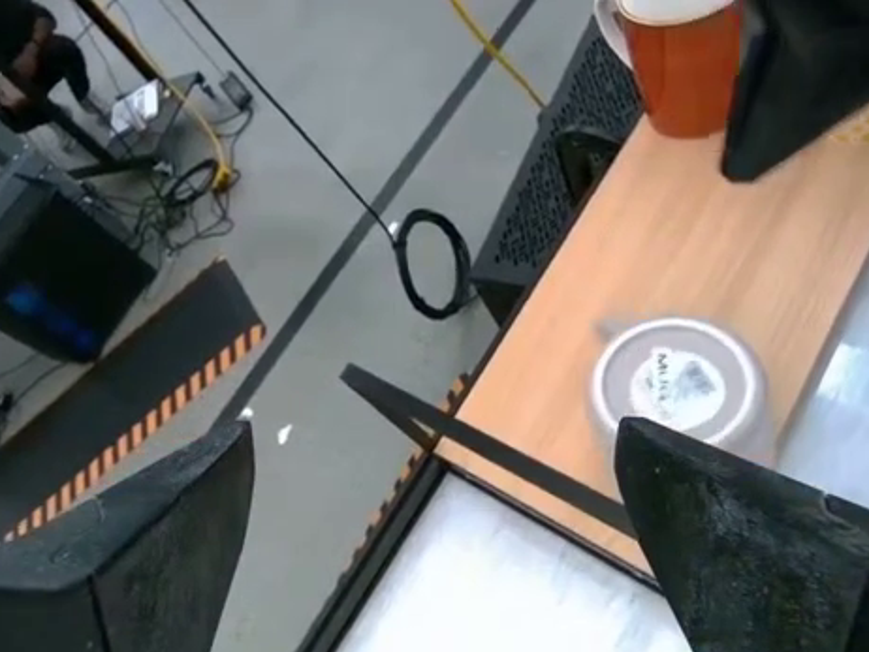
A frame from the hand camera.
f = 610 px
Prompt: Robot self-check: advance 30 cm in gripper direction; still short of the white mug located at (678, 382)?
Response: no

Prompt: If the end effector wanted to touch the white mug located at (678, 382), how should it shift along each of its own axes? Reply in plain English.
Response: The hand-frame displacement from the fingertips to the white mug located at (678, 382) is 14.4 cm right, 7.2 cm down and 19.7 cm forward.

